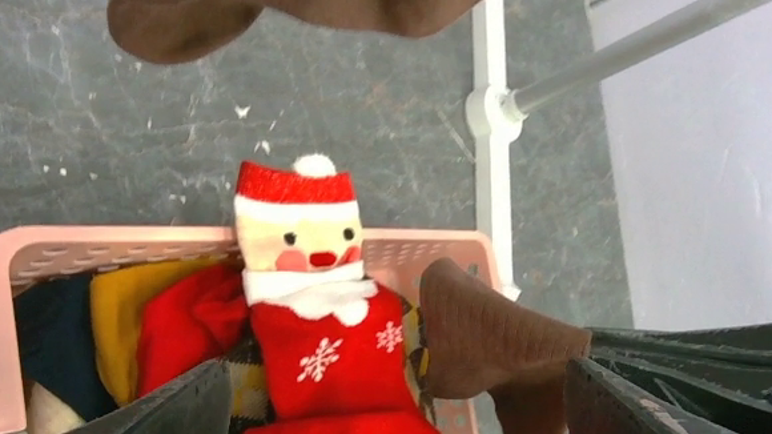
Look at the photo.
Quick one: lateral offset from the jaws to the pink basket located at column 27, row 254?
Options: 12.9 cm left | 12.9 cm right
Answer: 12.9 cm left
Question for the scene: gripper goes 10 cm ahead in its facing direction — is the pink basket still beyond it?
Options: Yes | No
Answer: No
